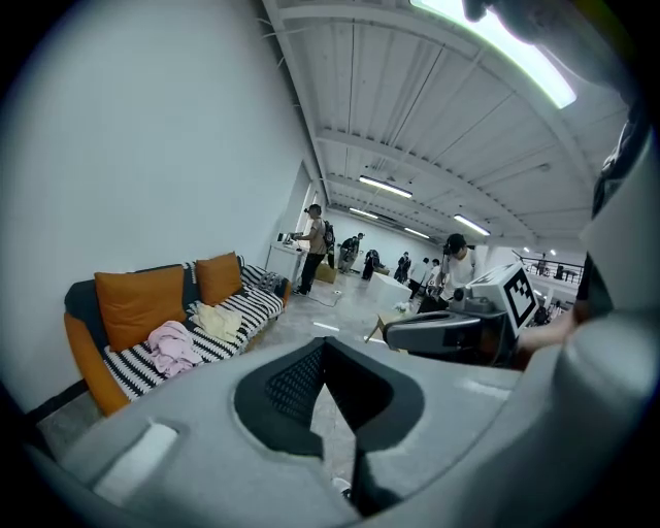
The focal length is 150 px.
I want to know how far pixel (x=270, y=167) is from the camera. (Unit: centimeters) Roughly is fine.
Around 171 centimeters.
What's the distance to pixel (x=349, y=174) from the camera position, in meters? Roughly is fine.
It's about 3.75 meters away.
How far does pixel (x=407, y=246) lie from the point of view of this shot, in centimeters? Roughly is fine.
Its depth is about 461 centimeters.
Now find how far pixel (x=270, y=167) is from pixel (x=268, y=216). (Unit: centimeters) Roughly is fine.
66 centimeters or so.
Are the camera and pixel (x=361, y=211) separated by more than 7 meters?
No
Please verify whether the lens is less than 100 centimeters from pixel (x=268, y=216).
No
